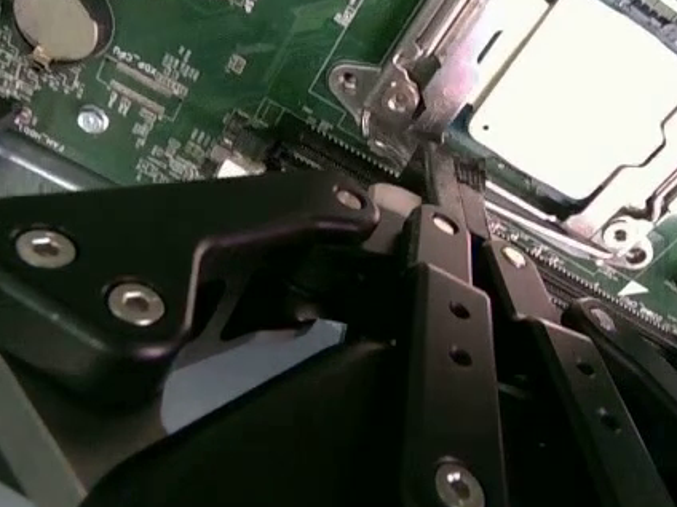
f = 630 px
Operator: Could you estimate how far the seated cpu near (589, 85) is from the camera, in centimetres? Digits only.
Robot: 13.8
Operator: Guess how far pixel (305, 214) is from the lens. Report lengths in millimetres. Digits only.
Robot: 103
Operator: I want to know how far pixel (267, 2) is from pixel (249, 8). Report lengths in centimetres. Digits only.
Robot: 0.5
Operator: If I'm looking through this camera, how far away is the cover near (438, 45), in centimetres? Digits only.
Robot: 14.0
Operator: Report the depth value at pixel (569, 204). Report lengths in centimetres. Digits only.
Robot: 16.2
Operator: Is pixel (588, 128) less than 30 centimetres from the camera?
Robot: yes
